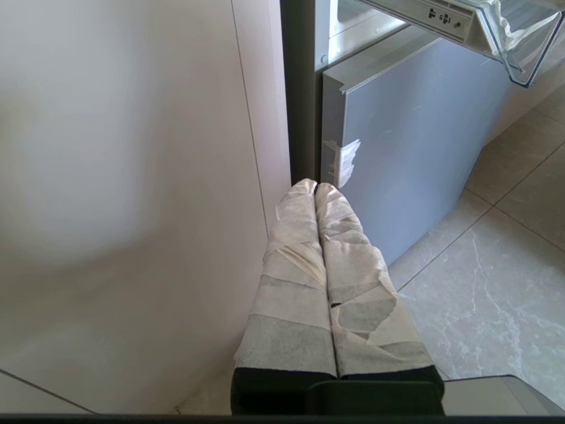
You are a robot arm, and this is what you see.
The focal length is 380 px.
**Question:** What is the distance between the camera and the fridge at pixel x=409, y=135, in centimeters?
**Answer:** Its depth is about 72.2cm.

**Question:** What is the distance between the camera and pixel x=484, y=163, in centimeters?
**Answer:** Its depth is about 146.2cm.

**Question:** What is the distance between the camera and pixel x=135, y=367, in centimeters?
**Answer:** Its depth is about 74.8cm.

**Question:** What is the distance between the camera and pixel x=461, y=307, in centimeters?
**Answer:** Its depth is about 114.3cm.

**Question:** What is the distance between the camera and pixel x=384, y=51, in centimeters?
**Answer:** Its depth is about 57.1cm.

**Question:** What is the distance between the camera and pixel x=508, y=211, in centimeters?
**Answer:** Its depth is about 133.5cm.

